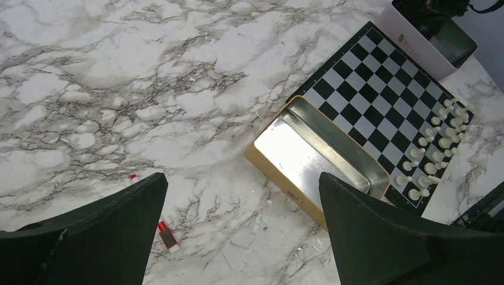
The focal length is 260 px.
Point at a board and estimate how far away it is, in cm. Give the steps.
Position in the image: (371, 90)
Edge pixels: (331, 57), (430, 157)
Size in the image = √((430 − 331)² + (157 − 57)²) = 141 px
True size ≈ 24.8 cm
Depth = focal length × true size / size in the image = 260 × 24.8 / 141 = 45.7 cm
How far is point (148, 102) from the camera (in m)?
0.375
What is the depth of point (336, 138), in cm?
39.9
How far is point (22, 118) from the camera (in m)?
0.328
